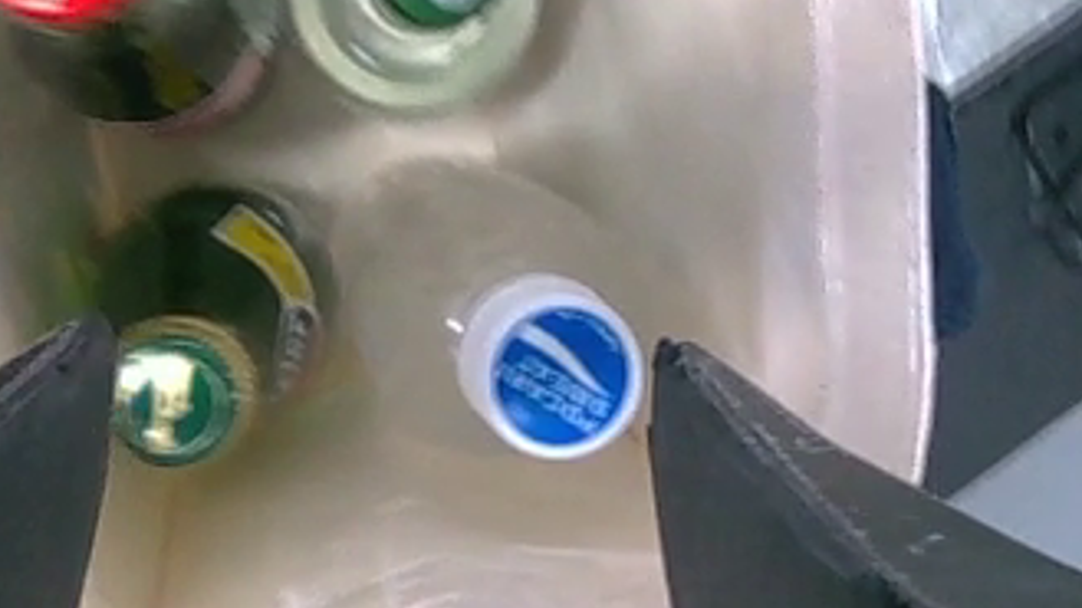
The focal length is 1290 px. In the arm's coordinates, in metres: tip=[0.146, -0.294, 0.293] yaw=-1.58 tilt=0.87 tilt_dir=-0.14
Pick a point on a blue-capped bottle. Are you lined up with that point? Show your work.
Blue-capped bottle: pixel (491, 300)
Where the gripper would land if it went straight down: (304, 266)
Offset right in the picture ≈ 0.029 m
Offset up in the picture ≈ -0.001 m
Picture right, in the arm's axes = (cos(yaw), sin(yaw)) = (cos(-1.58), sin(-1.58)) = (-0.009, -1.000)
Picture up, in the arm's axes = (-sin(yaw), cos(yaw)) = (1.000, -0.009)
Move = offset right × picture right + offset up × picture up = 0.029 × (-0.009, -1.000) + (-0.001) × (1.000, -0.009) = (-0.001, -0.029) m
New position = tip + move = (0.146, -0.294) + (-0.001, -0.029) = (0.145, -0.323) m
Distance to move = √((-0.001)² + (-0.029)²) = 0.029 m
Lined up (within 0.02 m)? 0.029 ≥ 0.02, so no
